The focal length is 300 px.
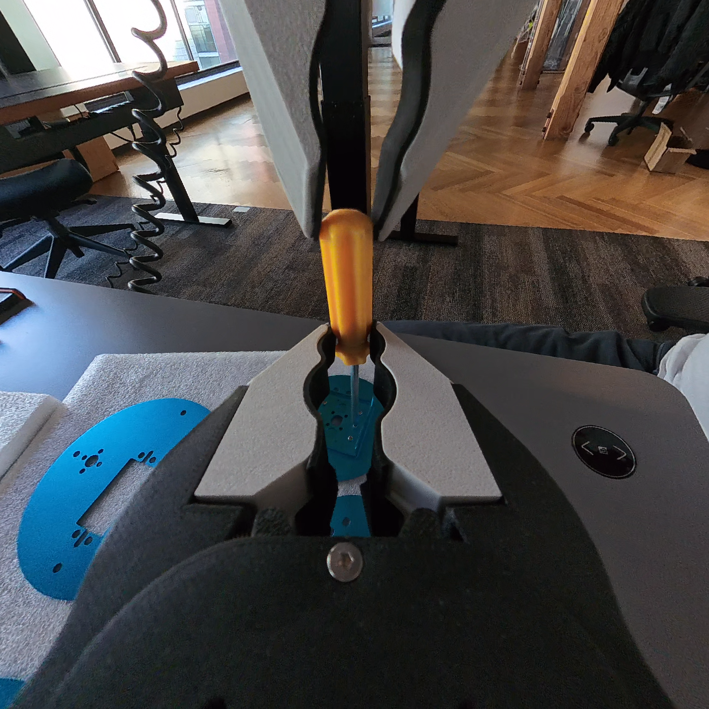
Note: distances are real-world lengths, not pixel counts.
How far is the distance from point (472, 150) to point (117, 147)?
11.492ft

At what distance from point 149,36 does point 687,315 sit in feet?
2.69

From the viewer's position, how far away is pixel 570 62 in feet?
7.88

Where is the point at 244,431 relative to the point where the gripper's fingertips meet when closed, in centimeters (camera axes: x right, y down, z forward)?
(-2.9, 3.5, -7.3)

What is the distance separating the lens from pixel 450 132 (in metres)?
0.08

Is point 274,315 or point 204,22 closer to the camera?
point 274,315

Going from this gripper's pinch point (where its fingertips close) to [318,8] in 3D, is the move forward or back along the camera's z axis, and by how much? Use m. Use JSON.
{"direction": "back", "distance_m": 0.095}

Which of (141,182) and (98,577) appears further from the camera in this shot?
(141,182)

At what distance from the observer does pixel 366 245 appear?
98mm

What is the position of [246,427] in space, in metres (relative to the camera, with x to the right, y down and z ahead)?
(-0.029, 0.020, 0.081)

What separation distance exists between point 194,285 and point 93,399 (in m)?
1.49

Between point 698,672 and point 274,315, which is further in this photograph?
point 274,315

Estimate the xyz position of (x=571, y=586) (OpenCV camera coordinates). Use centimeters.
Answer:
(3.7, 3.9, 5.0)

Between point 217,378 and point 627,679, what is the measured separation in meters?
0.25

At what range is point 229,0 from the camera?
5.7 cm

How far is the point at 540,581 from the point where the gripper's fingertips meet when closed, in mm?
119

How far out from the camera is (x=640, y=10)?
215.5 cm

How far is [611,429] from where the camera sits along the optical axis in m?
0.20

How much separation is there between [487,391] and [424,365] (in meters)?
0.14

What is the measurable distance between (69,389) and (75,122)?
1357 millimetres

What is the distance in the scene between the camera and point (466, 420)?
0.270 ft

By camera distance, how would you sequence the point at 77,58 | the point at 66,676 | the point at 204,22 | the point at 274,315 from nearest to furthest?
the point at 66,676 < the point at 274,315 < the point at 77,58 < the point at 204,22

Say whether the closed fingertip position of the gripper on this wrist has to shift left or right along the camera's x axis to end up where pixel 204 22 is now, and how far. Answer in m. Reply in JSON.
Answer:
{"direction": "left", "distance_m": 1.999}

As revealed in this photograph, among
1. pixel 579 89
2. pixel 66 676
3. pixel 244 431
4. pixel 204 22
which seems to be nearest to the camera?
pixel 66 676

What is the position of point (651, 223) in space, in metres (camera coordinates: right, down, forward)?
(1.683, -0.742, 1.687)

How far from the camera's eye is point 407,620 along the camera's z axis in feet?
0.14

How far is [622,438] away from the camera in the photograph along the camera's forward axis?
0.20 metres
